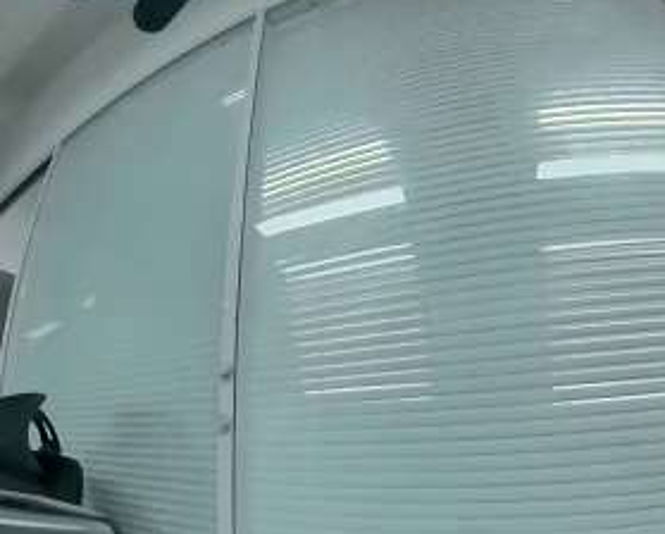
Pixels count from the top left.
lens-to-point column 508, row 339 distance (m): 0.492
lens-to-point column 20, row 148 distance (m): 1.779
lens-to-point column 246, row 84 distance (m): 0.984
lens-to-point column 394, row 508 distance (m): 0.435
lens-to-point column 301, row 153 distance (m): 0.803
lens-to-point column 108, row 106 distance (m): 1.370
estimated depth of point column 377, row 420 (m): 0.505
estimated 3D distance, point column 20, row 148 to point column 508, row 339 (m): 2.569
